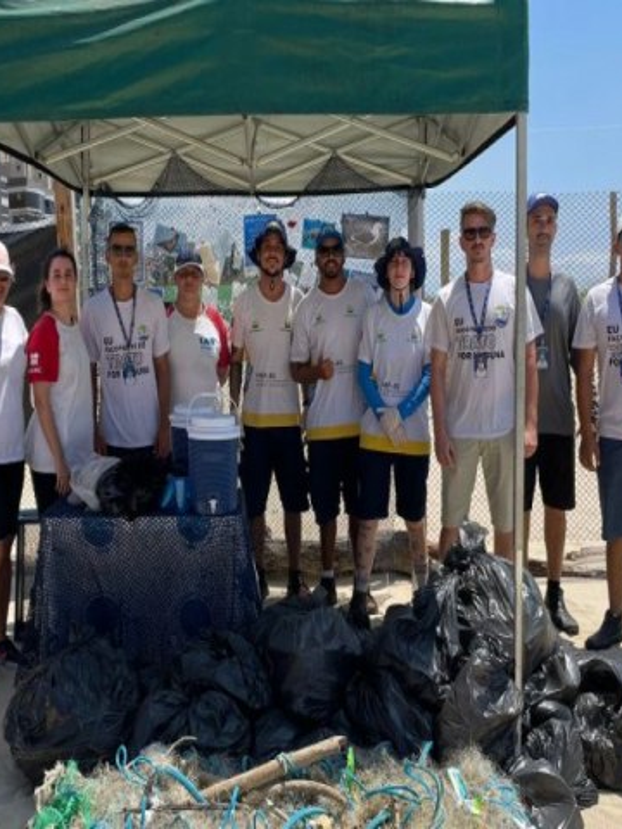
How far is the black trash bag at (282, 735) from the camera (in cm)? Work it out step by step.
Edge pixels: (253, 756), (306, 733)
True size ≈ 21.9 cm
Size in the image = √((306 - 253)² + (756 - 733)²) = 58 px
Focal length ≈ 880 px
Distance from the camera = focal length · true size / size in the image = 880 · 21.9 / 58 = 332.3 cm
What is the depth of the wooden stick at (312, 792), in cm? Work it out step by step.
Edge pixels: (268, 791), (346, 801)
True size ≈ 25.4 cm
Size in the image = √((346 - 268)² + (801 - 791)²) = 79 px
Distance from the camera = focal length · true size / size in the image = 880 · 25.4 / 79 = 282.9 cm
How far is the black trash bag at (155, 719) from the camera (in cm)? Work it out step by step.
Edge pixels: (162, 687), (162, 743)
True size ≈ 21.3 cm
Size in the image = 743 - 687 = 56 px
Distance from the camera = focal length · true size / size in the image = 880 · 21.3 / 56 = 334.7 cm
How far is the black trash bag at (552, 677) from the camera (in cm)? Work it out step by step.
Edge pixels: (561, 643), (561, 703)
True size ≈ 24.7 cm
Size in the image = 703 - 643 = 60 px
Distance from the camera = focal length · true size / size in the image = 880 · 24.7 / 60 = 362.3 cm
